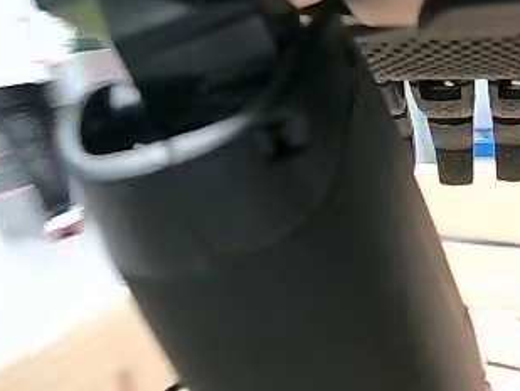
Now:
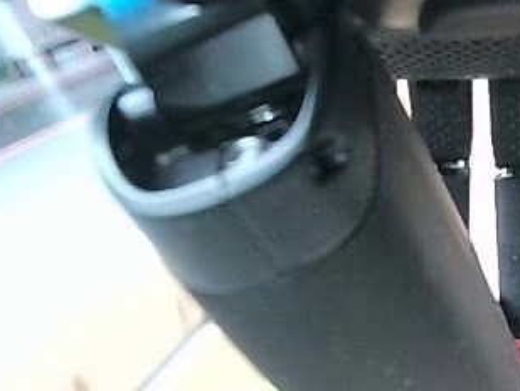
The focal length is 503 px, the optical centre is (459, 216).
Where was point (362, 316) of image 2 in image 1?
on the gripper
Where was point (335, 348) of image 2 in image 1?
on the gripper
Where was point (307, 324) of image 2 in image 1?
on the gripper
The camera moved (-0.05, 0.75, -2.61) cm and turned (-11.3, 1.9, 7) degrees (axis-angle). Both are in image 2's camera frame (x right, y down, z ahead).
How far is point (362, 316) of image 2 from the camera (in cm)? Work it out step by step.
In image 1: it moves with the camera, so can't triangulate
Estimated depth ≈ 6.1 cm
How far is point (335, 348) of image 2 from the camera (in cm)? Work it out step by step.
In image 1: it moves with the camera, so can't triangulate
Estimated depth ≈ 6.3 cm
